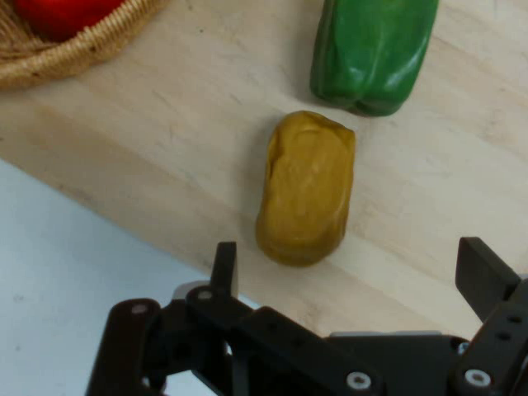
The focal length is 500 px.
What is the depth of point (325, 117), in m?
0.30
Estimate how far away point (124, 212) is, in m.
0.32
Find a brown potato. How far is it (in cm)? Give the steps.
Location: (306, 187)
Edges: (295, 265), (318, 114)
Apparent span = √((318 − 295)² + (265 − 114)²) = 153 px
True span ≈ 9.1 cm
Distance from the camera = focal length × true span ÷ apparent span = 500 × 9.1 ÷ 153 = 29.7 cm
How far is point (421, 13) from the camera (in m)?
0.28
